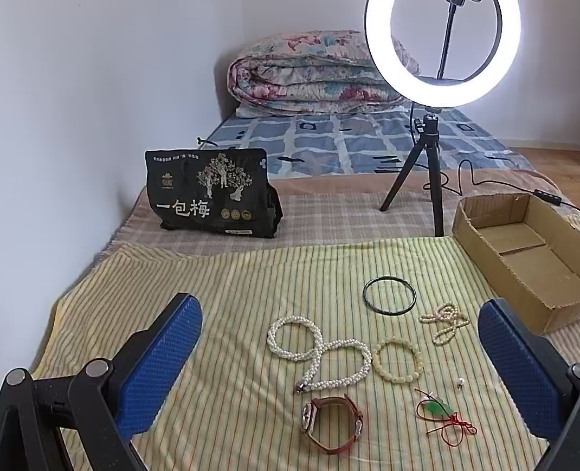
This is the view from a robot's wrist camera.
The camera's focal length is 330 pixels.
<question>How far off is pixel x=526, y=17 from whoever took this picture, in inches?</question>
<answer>48.1 inches</answer>
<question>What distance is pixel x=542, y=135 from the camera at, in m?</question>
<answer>1.607 meters</answer>
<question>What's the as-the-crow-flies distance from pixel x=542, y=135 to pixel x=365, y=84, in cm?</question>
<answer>138.5 centimeters</answer>
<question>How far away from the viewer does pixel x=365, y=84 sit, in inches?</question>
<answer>46.4 inches</answer>
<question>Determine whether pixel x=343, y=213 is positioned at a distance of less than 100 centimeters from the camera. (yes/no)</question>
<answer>yes</answer>
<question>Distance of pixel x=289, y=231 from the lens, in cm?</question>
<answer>56.6 centimeters</answer>
